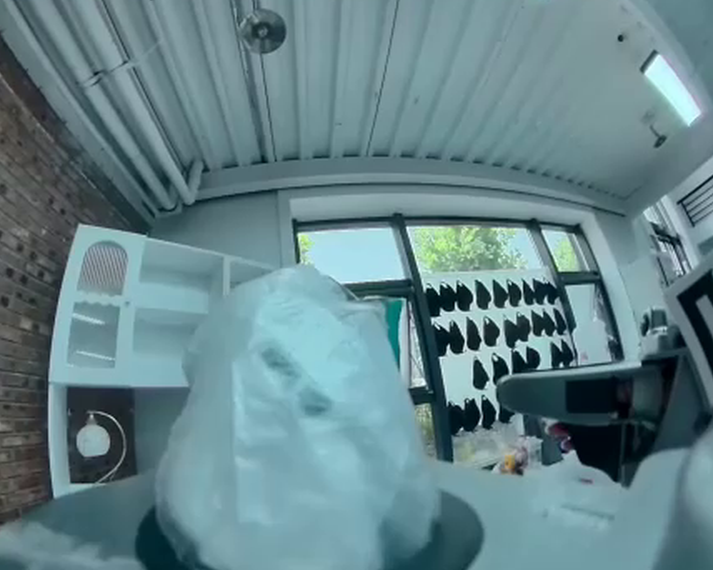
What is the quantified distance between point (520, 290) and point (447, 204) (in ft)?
3.46

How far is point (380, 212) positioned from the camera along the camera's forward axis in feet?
7.36

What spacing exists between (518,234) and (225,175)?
2879 millimetres

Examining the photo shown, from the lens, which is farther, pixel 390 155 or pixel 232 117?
pixel 390 155

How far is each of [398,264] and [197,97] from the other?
6.373 feet

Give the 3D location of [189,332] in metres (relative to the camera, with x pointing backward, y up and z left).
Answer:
(-1.051, -0.229, 0.826)

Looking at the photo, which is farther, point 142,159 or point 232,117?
point 232,117

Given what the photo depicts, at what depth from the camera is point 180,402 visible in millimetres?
1176

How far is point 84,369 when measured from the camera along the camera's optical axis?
1.652 ft

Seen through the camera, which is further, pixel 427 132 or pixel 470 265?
pixel 470 265

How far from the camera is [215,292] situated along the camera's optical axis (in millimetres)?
1147

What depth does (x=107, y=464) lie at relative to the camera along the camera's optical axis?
699mm

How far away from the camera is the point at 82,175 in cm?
82.7

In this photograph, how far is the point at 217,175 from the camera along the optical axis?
5.620 feet

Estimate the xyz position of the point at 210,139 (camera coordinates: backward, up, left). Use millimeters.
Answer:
(-1500, 1097, 988)

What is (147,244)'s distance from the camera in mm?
864

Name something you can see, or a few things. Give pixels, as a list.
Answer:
- tissues (297,432)

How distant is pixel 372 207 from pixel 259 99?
120.2cm
